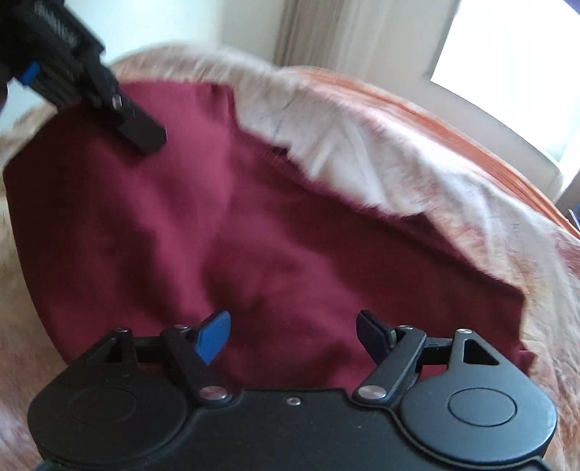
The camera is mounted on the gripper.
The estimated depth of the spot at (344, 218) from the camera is 211 mm.
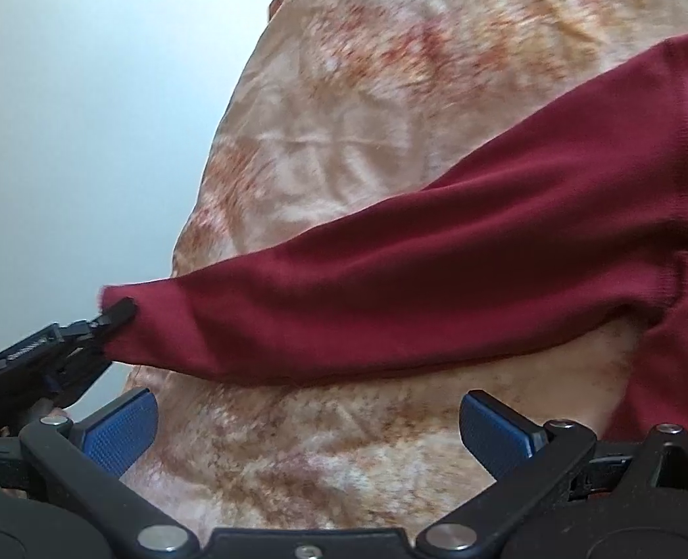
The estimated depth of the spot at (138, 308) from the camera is 420 mm.
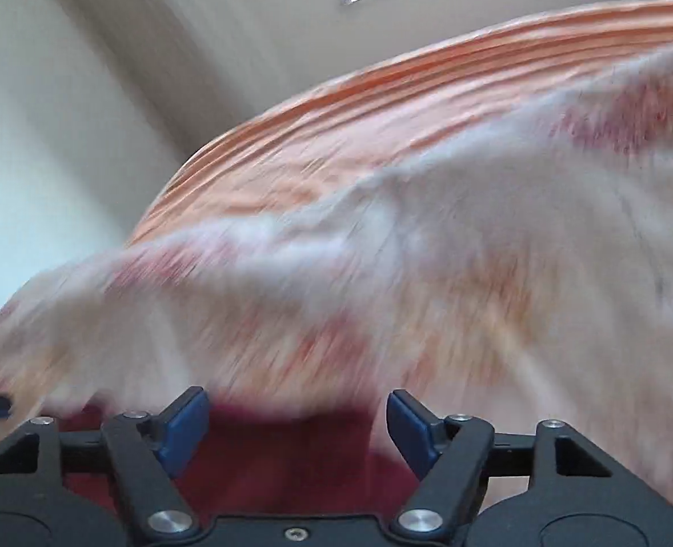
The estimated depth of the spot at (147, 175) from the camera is 2091 mm.
